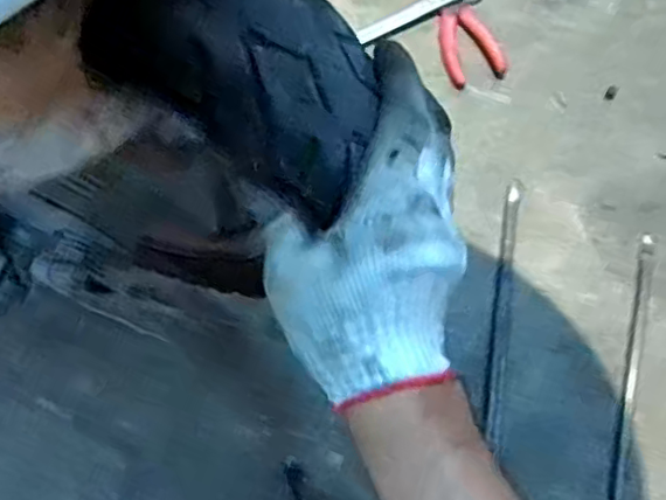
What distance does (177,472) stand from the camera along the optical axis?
589 mm

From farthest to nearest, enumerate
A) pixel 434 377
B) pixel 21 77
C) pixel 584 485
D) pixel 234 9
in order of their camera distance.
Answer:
pixel 584 485 → pixel 434 377 → pixel 234 9 → pixel 21 77

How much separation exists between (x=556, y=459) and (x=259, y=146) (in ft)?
1.404

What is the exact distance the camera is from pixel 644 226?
0.662 m

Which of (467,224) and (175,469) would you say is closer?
(175,469)

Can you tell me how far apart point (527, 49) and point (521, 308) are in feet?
0.918

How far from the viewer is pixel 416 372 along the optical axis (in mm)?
303

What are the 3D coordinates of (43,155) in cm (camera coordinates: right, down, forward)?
(-9.7, -3.2, 22.9)

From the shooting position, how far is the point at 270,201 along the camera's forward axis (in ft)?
1.008

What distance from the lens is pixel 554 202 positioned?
0.670 metres

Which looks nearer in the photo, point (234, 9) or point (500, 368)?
point (234, 9)

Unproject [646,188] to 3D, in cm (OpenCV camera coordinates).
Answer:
(29.7, -5.8, 67.8)

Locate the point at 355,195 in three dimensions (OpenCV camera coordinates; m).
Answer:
(0.009, -0.023, 0.298)

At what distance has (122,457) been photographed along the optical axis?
0.592 meters

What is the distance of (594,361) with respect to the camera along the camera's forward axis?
615mm

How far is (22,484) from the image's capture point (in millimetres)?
580

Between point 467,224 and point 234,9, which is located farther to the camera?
point 467,224

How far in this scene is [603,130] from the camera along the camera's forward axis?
2.307 feet

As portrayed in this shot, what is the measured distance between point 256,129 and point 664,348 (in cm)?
47.9

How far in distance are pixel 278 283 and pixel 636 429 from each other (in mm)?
426

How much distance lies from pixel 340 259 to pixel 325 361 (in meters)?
0.045

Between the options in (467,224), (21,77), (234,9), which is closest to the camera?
(21,77)

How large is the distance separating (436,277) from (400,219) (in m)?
0.039
